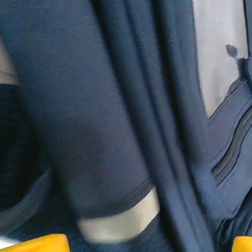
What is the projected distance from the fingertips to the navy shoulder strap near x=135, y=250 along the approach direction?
0.011 m.
